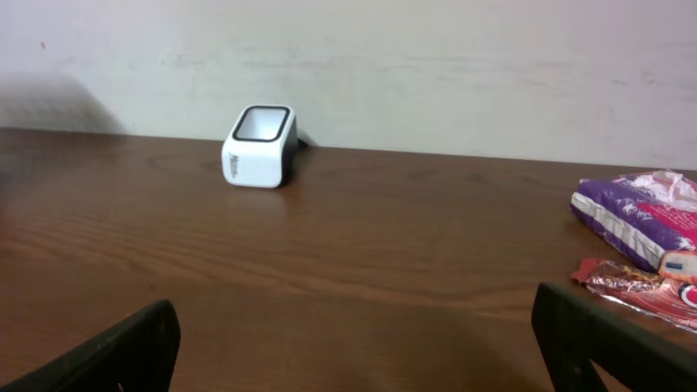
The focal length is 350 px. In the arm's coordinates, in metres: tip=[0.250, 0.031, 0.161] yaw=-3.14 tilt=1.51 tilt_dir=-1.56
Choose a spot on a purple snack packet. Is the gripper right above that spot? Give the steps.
Purple snack packet: at (637, 207)
Going straight down, the gripper lands: below the image
Offset right in the image ≈ 0.295 m
Offset up in the image ≈ 0.247 m
Image right, in the arm's axes = (cos(yaw), sin(yaw)) = (cos(-3.14), sin(-3.14)) = (-1.000, -0.002)
Image up, in the arm's axes = (-sin(yaw), cos(yaw)) = (0.002, -1.000)
Move = offset right * image right + offset up * image up = 0.295 * (-1.000, -0.002) + 0.247 * (0.002, -1.000) = (-0.295, -0.248) m
Goal = tip + move = (0.250, 0.031) + (-0.295, -0.248) = (-0.045, -0.217) m
Distance to move = sqrt((-0.295)^2 + (-0.248)^2) = 0.385 m
Lined up (within 0.02 m)? 0.385 >= 0.02, so no
